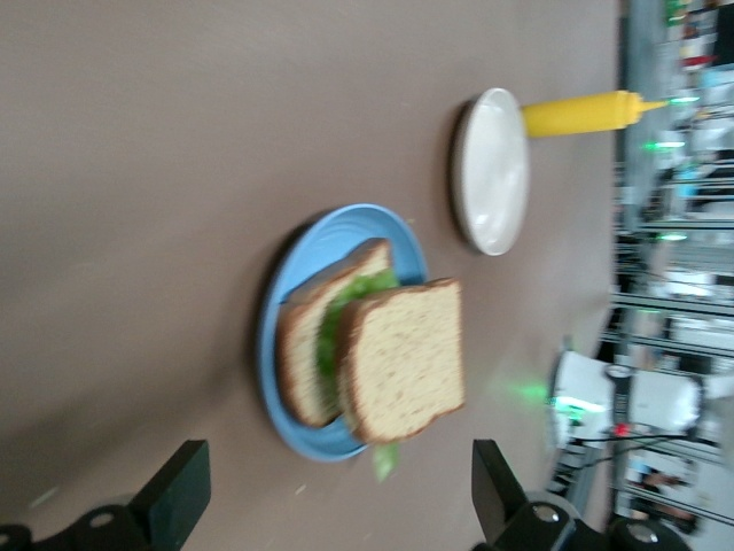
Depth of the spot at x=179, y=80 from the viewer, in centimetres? Somewhere near 24.3cm.
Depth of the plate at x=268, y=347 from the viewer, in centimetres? Somewhere near 28.8cm.
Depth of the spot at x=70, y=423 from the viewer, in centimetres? Somewhere near 21.4cm.
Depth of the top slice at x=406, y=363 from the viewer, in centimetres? Somewhere near 33.4cm.
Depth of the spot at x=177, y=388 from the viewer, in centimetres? Somewhere near 25.8cm.
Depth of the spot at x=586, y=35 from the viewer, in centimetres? Somewhere near 93.7cm.
